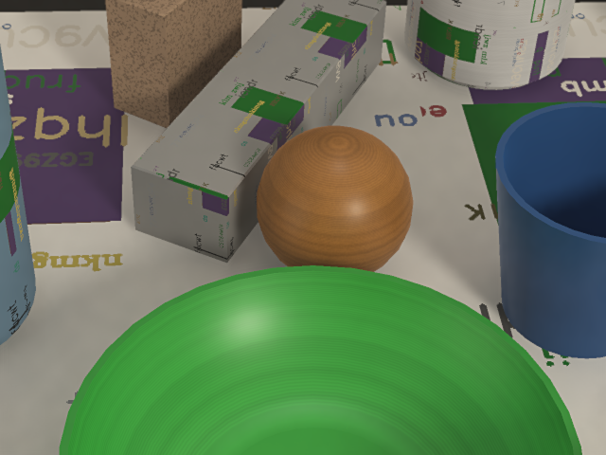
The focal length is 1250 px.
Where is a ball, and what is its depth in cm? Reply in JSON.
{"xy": [334, 200], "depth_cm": 50.1}
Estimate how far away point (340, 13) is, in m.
0.636
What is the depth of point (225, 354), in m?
0.487
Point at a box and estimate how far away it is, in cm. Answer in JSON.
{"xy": [253, 120], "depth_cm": 56.7}
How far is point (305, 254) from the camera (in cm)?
51.2
